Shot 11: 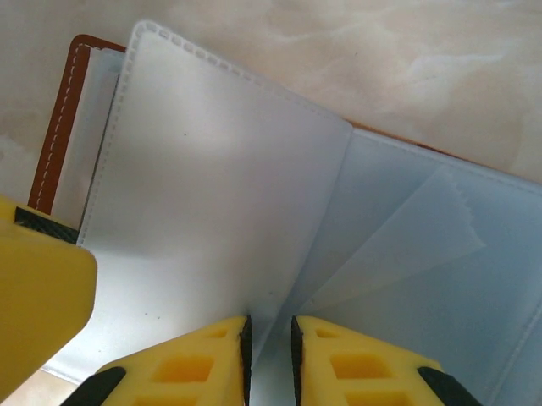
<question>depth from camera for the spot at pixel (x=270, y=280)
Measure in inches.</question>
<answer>3.6</answer>
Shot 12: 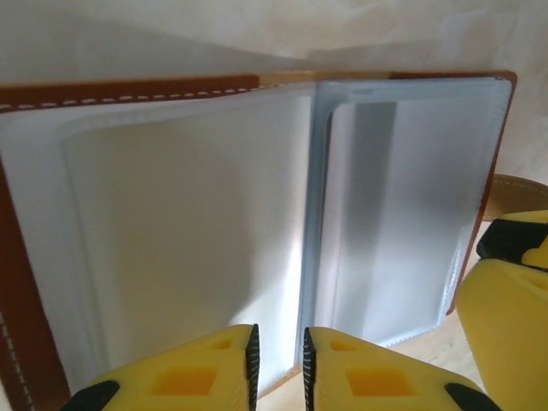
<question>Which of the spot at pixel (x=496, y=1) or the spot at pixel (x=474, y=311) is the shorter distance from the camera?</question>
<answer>spot at pixel (x=474, y=311)</answer>
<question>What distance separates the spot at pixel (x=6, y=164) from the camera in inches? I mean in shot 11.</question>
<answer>4.4</answer>
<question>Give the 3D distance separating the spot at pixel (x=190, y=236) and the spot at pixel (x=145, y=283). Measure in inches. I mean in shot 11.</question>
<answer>0.8</answer>
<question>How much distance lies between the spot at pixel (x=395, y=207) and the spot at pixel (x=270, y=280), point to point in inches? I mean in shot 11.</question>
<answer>1.5</answer>
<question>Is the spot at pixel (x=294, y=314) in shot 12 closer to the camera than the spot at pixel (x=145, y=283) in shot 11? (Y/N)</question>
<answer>N.</answer>
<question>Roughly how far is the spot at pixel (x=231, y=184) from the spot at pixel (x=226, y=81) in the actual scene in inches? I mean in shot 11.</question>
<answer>1.1</answer>
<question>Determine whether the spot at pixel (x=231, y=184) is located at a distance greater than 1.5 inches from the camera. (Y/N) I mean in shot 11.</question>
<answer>Y.</answer>
